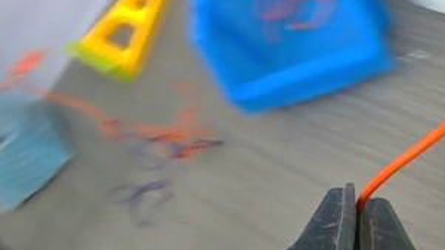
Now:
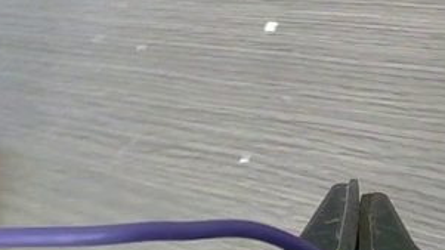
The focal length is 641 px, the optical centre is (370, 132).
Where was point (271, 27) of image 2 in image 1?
out of view
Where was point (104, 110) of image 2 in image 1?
out of view
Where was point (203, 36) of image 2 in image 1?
out of view
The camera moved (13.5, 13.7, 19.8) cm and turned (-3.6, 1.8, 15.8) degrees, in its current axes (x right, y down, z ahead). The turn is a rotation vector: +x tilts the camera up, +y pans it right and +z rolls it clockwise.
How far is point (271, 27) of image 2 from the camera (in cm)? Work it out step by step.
In image 1: out of view, so can't triangulate
Estimated depth: about 29.5 cm
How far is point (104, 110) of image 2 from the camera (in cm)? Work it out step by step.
In image 1: out of view, so can't triangulate
Estimated depth: about 33.2 cm
